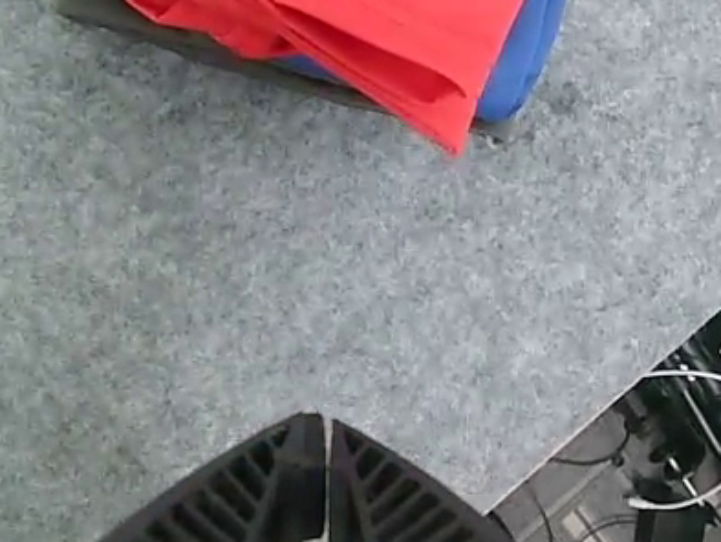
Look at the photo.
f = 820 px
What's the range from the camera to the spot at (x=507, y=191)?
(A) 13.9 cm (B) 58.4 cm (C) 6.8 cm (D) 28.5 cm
(D)
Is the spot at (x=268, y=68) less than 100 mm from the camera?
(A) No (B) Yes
(A)
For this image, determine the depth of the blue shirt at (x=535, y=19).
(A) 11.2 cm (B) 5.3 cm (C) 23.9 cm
(C)
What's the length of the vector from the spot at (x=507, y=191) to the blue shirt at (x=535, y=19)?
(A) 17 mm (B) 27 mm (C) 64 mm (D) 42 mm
(C)
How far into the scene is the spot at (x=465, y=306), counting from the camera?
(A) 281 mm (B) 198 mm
(A)
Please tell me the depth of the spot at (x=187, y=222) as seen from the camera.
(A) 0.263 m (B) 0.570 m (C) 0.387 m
(A)
